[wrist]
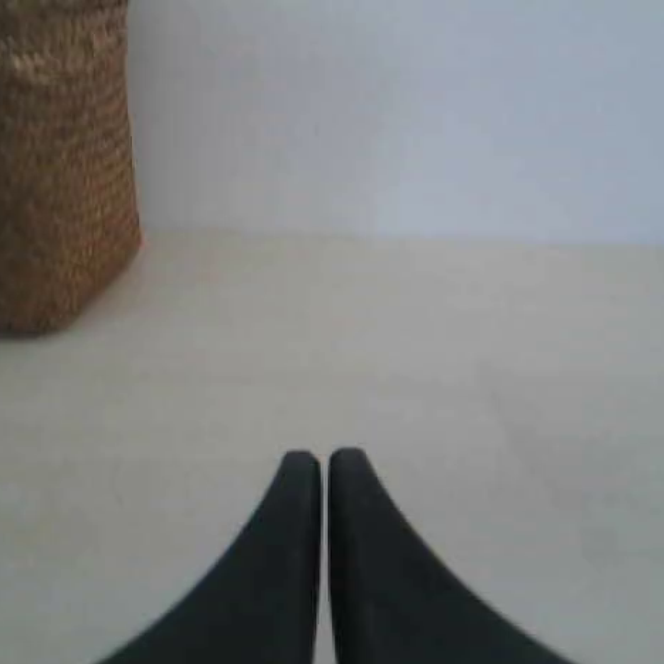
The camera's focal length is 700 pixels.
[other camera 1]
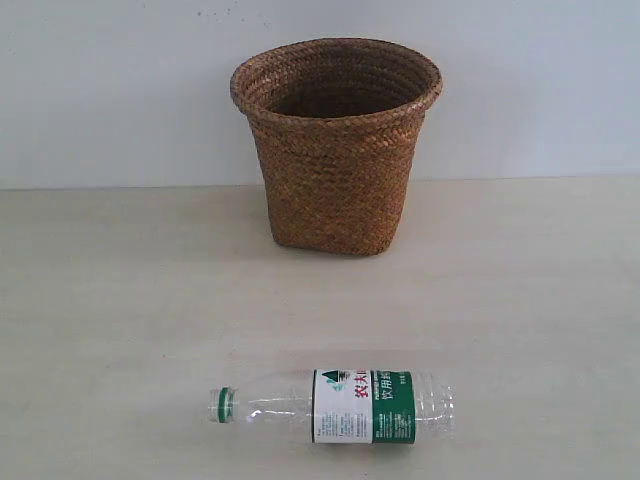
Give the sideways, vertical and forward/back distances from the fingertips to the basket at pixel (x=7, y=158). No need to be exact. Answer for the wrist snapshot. 19 cm left, 1 cm up, 33 cm forward
